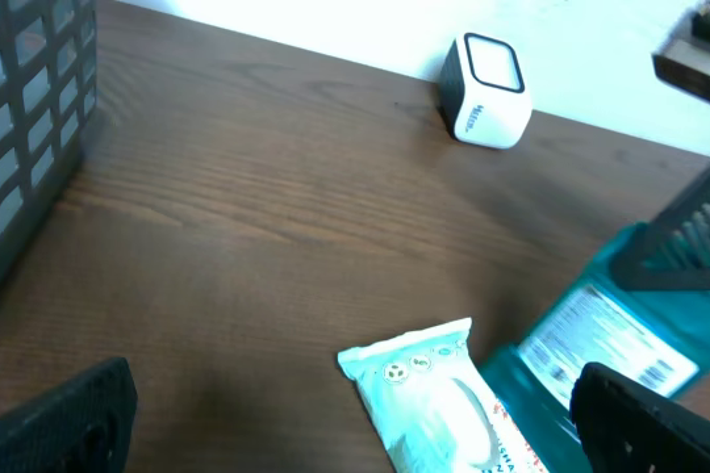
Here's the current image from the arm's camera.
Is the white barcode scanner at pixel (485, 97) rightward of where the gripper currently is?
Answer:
yes
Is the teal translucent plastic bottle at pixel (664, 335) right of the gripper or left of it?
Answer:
right
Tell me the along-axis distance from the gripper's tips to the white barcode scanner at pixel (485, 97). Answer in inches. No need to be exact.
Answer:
~16 in
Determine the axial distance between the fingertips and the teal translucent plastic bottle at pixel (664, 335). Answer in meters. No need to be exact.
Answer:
~0.08 m
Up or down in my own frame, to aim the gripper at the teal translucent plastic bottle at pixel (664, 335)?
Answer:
down
